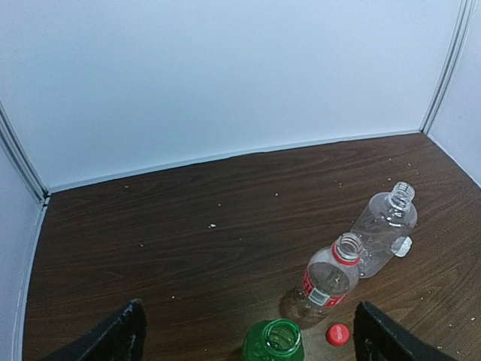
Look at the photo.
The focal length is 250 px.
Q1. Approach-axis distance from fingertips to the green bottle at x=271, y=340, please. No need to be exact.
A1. Roughly 42 millimeters

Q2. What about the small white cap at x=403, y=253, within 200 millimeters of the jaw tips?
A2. No

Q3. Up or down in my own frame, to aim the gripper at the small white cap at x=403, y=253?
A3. Down

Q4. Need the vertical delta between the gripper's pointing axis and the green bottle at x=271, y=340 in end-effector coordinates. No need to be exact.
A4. Down: 87 millimeters

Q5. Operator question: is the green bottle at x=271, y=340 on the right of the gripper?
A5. Yes

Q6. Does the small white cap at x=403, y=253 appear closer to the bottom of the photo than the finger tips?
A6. No

